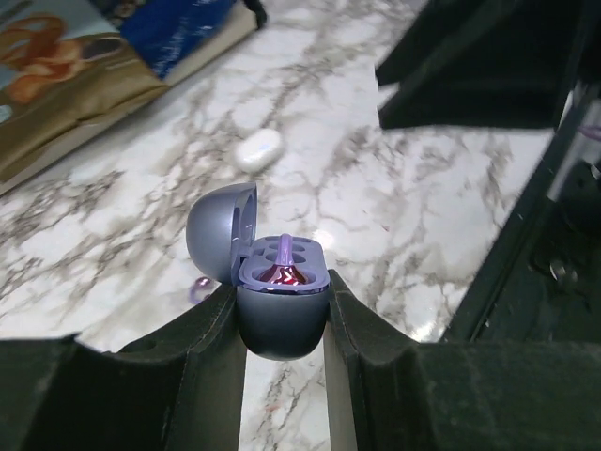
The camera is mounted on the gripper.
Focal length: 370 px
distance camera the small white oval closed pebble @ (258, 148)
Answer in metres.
~0.419m
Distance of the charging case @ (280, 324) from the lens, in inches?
~3.5in
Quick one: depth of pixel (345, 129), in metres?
~0.481m
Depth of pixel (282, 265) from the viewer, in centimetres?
~11.5cm
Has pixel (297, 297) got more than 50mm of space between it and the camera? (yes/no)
Yes
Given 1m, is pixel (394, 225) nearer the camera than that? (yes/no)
Yes
